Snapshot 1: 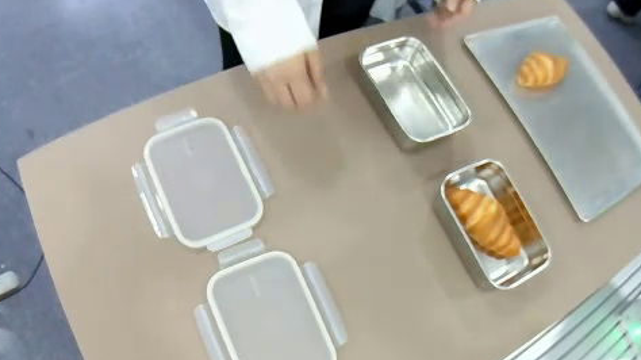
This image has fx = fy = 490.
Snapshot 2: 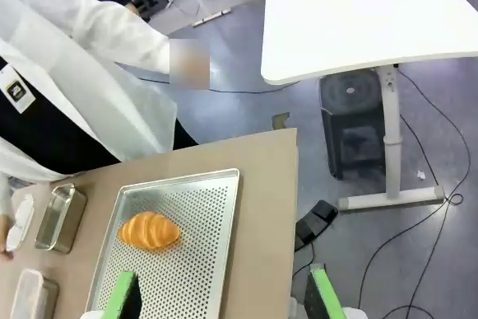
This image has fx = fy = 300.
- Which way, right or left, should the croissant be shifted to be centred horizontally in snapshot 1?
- Left.
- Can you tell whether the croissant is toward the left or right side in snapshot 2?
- Left.
